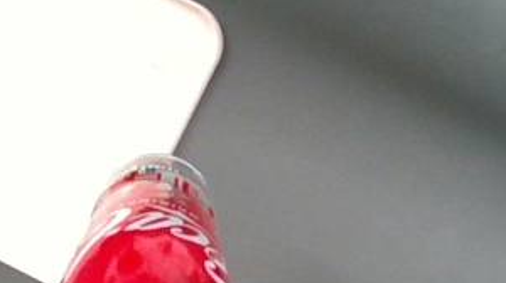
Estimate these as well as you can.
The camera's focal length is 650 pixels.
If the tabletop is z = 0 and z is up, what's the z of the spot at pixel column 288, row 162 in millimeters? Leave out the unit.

0

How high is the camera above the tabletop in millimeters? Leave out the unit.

548

